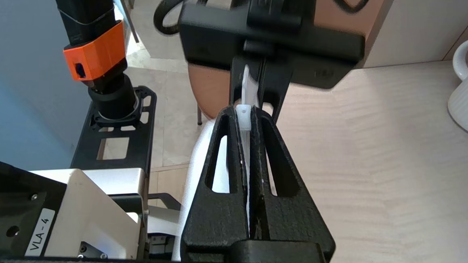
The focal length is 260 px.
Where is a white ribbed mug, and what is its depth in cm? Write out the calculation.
Position in the image: (462, 103)
Opposite edges: (462, 43), (462, 128)
Size in pixels = 128 − 43 = 85 px
True size ≈ 11.4 cm
Depth = focal length × true size / size in pixels = 260 × 11.4 / 85 = 34.9 cm
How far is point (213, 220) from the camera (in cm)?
7.4
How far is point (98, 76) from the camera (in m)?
0.489
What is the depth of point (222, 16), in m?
0.158
